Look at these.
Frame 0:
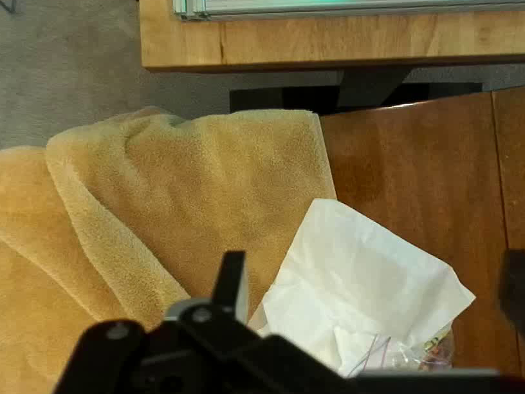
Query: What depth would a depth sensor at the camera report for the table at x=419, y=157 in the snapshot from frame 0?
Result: 0.502 m
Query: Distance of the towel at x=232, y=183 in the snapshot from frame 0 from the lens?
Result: 0.526 m
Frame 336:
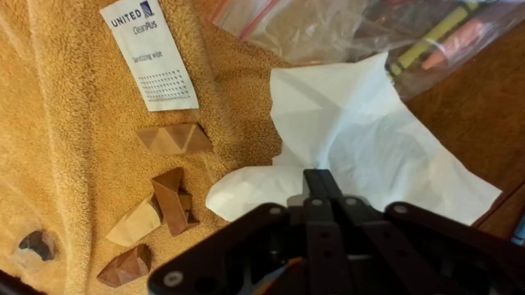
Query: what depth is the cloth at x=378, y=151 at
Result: 0.173 m
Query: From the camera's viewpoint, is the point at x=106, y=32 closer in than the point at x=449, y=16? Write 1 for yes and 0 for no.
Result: 0
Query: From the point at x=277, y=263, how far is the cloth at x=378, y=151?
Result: 0.091 m
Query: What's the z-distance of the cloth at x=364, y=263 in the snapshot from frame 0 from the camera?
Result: 0.503 m
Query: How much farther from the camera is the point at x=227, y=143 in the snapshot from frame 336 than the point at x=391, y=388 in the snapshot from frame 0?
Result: 0.143 m
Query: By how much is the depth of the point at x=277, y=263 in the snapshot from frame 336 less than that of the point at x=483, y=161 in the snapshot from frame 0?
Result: 0.372 m
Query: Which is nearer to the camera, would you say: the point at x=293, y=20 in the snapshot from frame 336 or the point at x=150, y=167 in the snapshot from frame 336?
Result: The point at x=293, y=20 in the snapshot from frame 336
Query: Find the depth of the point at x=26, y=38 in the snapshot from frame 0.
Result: 1.372 m
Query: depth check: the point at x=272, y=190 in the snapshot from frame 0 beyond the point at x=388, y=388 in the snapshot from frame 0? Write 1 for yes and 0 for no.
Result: 1
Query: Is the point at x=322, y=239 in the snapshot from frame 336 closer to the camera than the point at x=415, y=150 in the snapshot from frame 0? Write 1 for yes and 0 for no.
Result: 1
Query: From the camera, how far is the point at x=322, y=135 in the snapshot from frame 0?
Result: 0.514 m
